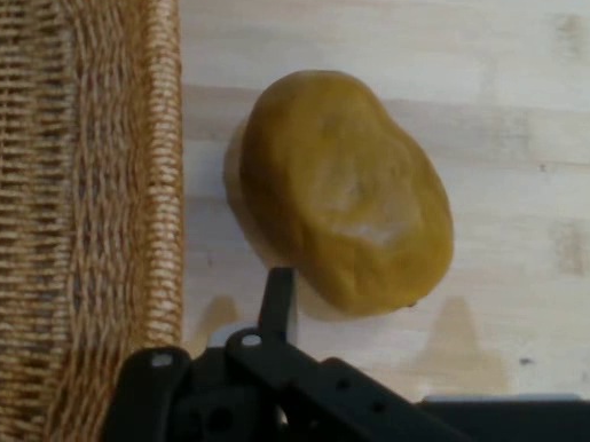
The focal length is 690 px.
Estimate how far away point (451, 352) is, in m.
0.258
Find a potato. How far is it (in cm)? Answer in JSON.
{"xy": [346, 189], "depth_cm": 22.4}
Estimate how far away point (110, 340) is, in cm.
24.0
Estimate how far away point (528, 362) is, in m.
0.259
